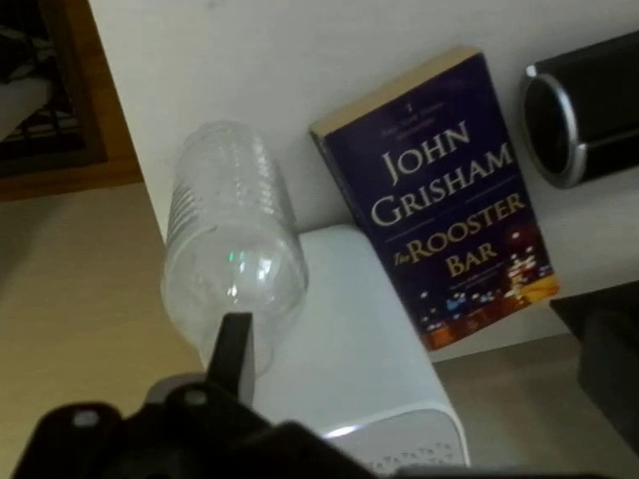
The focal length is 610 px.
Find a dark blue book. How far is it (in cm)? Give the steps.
Position in the image: (415, 148)
Edge pixels: (370, 238), (518, 164)
Size in the image = √((518 − 370)² + (238 − 164)²) = 165 px
True size ≈ 10.4 cm
Depth = focal length × true size ÷ size in the image = 610 × 10.4 ÷ 165 = 38.4 cm
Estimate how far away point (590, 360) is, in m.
0.156
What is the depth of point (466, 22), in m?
0.363
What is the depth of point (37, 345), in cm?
66.3
